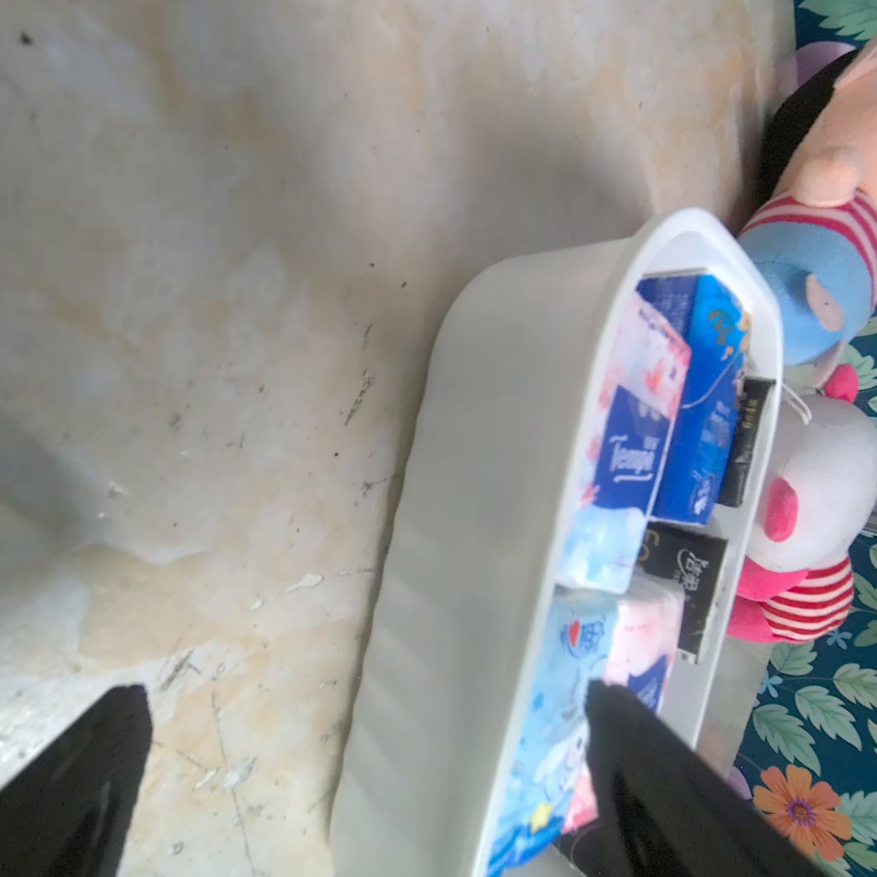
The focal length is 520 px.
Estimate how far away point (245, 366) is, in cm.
13.1
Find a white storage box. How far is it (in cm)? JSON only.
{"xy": [516, 375], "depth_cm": 13.3}
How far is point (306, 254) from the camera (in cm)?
13.6
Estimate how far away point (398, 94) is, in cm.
14.7
